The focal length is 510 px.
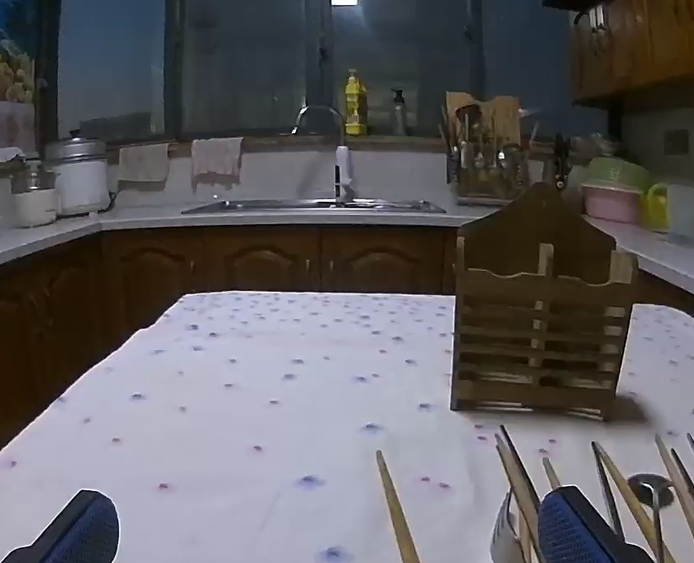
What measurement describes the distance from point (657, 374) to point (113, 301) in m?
1.534

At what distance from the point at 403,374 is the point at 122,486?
0.277 m

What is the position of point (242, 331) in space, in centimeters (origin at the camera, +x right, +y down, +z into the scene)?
(-12.2, 5.7, 59.1)

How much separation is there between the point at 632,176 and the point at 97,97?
7.562ft

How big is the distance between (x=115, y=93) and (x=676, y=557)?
250.0cm

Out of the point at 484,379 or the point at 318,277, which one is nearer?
the point at 484,379

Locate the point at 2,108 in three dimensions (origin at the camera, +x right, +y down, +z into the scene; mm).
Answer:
(-1477, -812, 1773)

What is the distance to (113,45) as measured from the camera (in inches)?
81.10

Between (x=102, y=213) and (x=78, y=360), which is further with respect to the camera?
(x=102, y=213)

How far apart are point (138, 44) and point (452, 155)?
4.963ft

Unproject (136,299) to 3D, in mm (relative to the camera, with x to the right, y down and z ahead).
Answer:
(-674, 46, 1543)

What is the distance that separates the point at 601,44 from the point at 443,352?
1.645m

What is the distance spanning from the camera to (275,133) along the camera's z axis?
2.065m

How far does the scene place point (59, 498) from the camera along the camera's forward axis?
263 millimetres

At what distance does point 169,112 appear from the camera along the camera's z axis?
2115 mm

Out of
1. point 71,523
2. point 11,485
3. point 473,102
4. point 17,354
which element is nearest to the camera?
point 71,523

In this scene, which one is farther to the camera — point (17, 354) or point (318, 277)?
point (318, 277)

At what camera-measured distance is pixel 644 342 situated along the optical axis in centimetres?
56.5

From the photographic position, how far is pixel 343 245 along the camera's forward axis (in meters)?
1.477

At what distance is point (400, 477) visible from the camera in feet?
1.014

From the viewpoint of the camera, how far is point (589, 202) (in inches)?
69.43

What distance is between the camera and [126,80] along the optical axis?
2092 mm

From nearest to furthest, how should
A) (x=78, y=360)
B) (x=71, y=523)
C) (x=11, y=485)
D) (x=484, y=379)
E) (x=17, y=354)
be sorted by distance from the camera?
(x=71, y=523) < (x=11, y=485) < (x=484, y=379) < (x=17, y=354) < (x=78, y=360)
